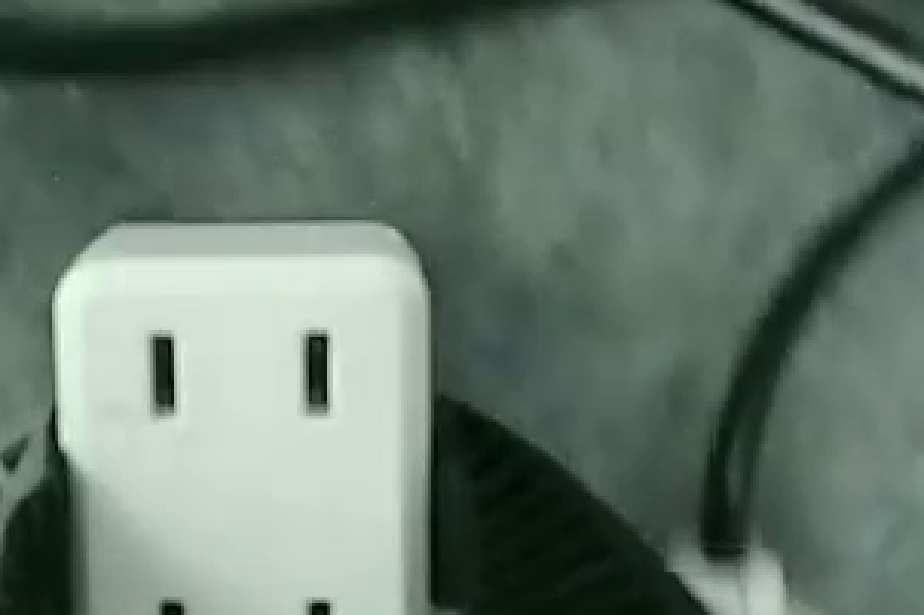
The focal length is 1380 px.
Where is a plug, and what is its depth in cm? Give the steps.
Location: (243, 365)
Opposite edges: (81, 550), (426, 550)
Apparent size = 426 − 81 = 345 px
Physical size ≈ 2.8 cm
Depth = focal length × physical size ÷ apparent size = 1380 × 2.8 ÷ 345 = 11.2 cm
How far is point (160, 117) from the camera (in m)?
0.132
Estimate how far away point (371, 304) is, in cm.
10.8
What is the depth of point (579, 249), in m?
0.139
